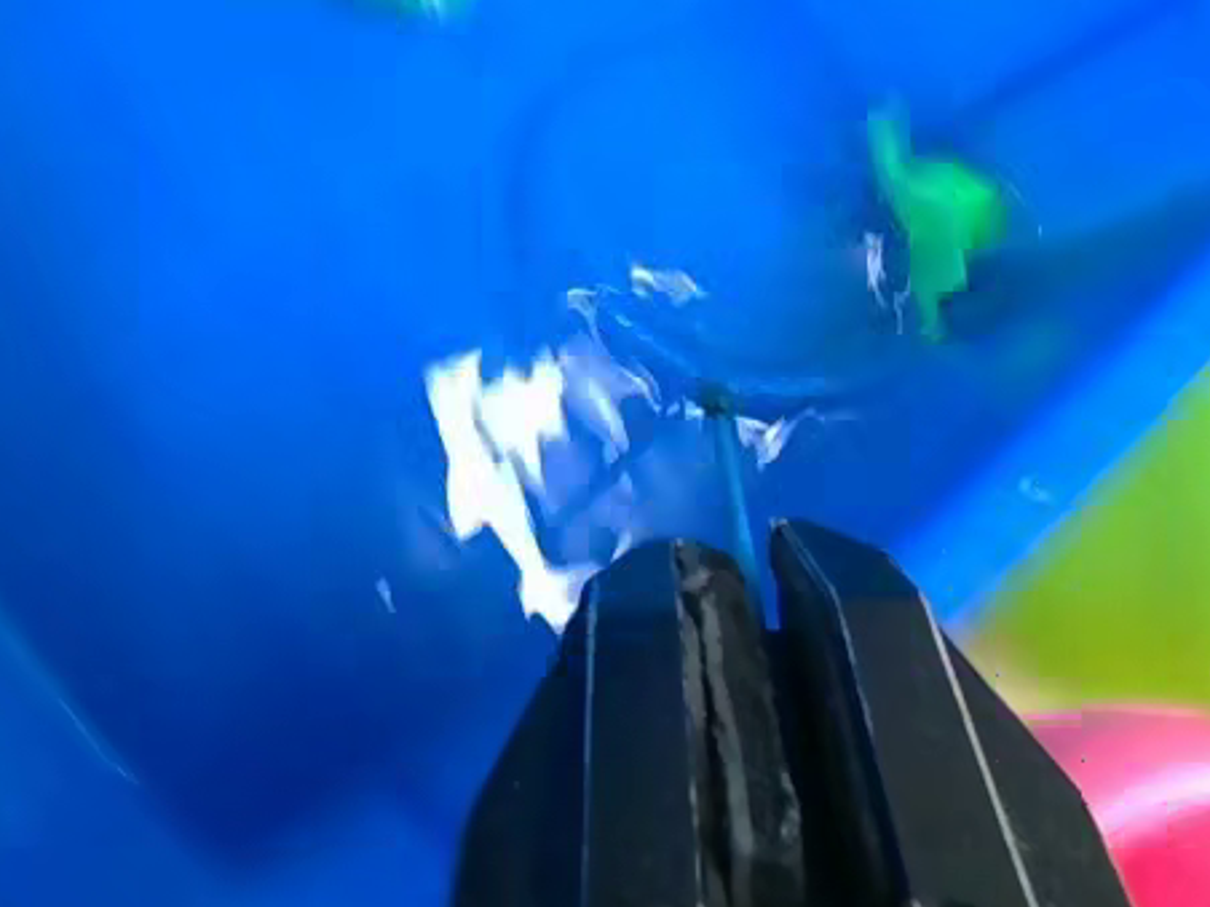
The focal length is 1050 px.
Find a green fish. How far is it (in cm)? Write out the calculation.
Location: (948, 210)
Endpoints: (901, 227), (1001, 196)
Size in pixels = sqrt((1001 - 901)^2 + (227 - 196)^2) = 105 px
Real size ≈ 2.0 cm
Depth = focal length * real size / size in pixels = 1050 * 2.0 / 105 = 20.0 cm
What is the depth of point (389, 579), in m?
0.158
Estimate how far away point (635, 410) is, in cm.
17.4
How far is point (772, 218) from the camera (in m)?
0.188
